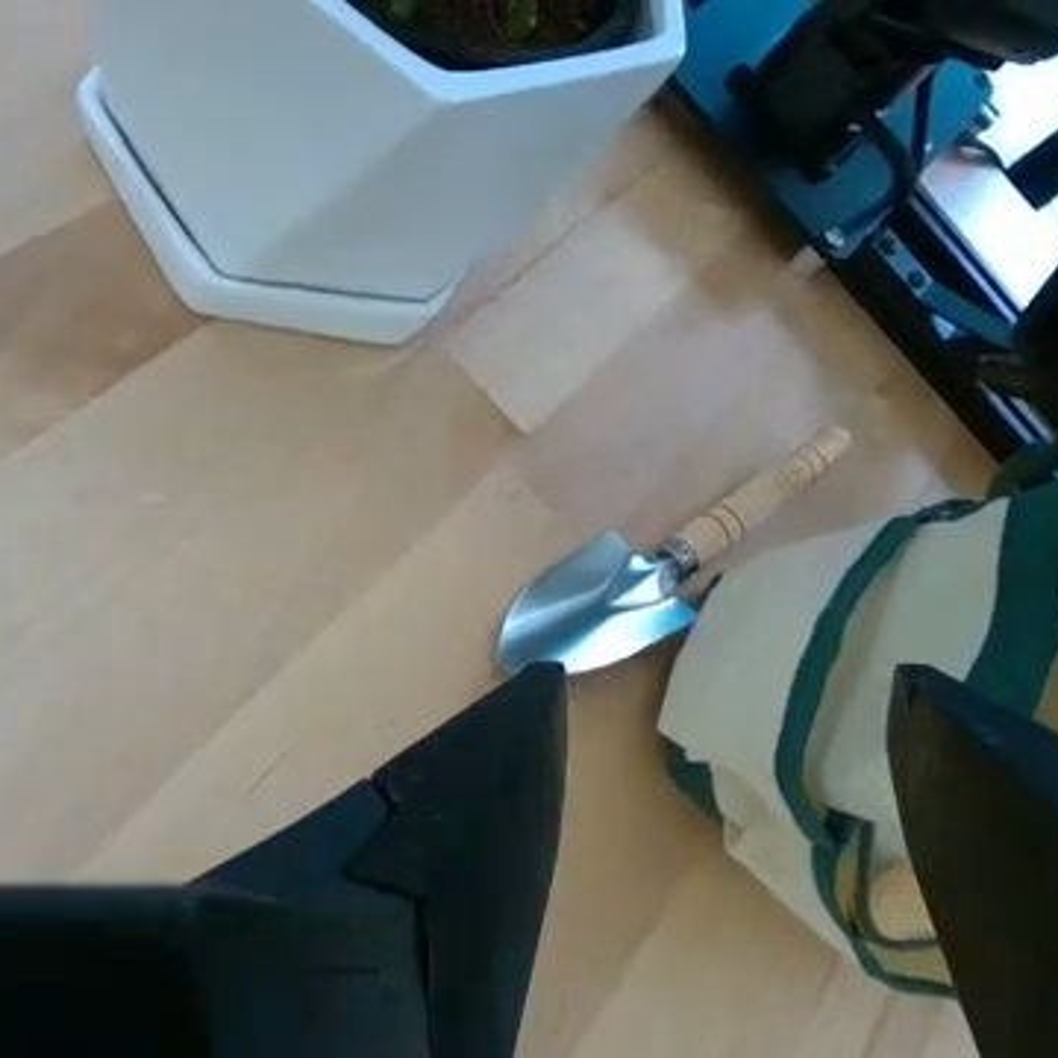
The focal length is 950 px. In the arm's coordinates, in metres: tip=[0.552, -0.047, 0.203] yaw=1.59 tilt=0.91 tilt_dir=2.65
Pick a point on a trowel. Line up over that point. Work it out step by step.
Trowel: at (630, 601)
Spot straight below the gripper: (299, 846)
Offset right in the image ≈ 0.099 m
Offset up in the image ≈ 0.086 m
Image right, in the arm's axes = (cos(yaw), sin(yaw)) = (cos(1.59), sin(1.59)) = (-0.019, 1.000)
Image up, in the arm's axes = (-sin(yaw), cos(yaw)) = (-1.000, -0.019)
Move = offset right · image right + offset up · image up = 0.099 · (-0.019, 1.000) + 0.086 · (-1.000, -0.019) = (-0.088, 0.097) m
New position = tip + move = (0.552, -0.047) + (-0.088, 0.097) = (0.464, 0.050) m
Length of the move = √((-0.088)² + 0.097²) = 0.131 m
Already lined up (within 0.02 m)? 0.131 ≥ 0.02, so no
